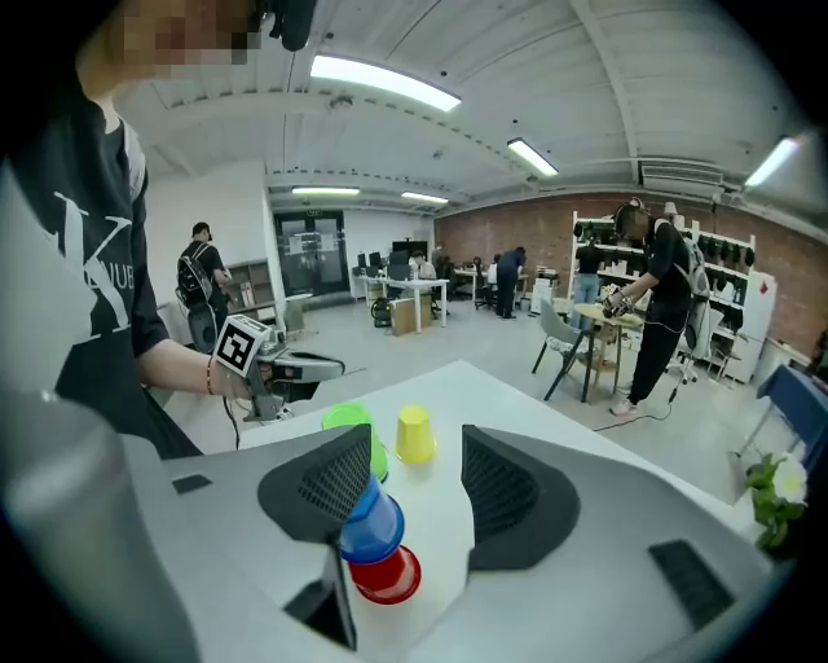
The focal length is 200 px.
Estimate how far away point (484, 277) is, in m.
4.232
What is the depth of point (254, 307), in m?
2.110
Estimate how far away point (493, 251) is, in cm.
464.1
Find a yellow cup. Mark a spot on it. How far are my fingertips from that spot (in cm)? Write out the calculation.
Where the fingertips would meet: at (402, 423), depth ≈ 10.7 cm
Yellow cup: at (415, 435), depth ≈ 26.8 cm
Forward = object depth - fingertip depth = 26.8 - 10.7 = 16.1 cm
Right of the fingertips ≈ 0.8 cm
Down from the fingertips ≈ 10.0 cm
Total distance = sqrt(forward^2 + right^2 + down^2) = sqrt(16.1^2 + 0.8^2 + 10.0^2) = 19.0 cm
